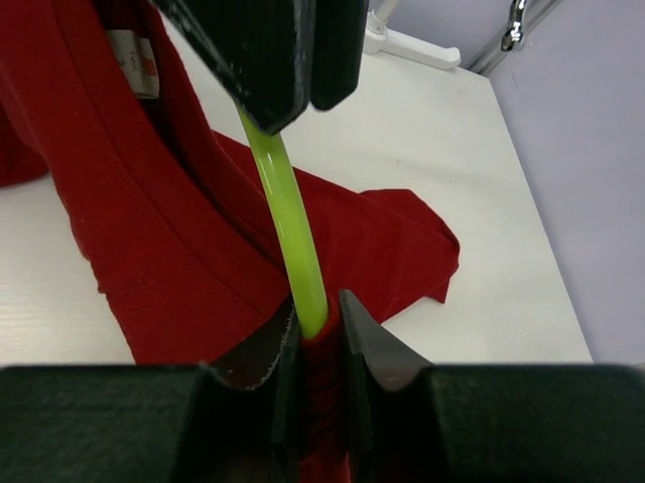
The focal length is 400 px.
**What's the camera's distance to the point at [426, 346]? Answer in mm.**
432 millimeters

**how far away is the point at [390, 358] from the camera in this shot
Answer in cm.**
8.1 centimeters

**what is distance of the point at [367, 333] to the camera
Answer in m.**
0.098 meters

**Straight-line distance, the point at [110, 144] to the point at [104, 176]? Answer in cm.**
1.3 centimeters

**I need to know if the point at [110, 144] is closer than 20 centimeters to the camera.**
yes

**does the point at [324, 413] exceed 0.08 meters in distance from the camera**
yes

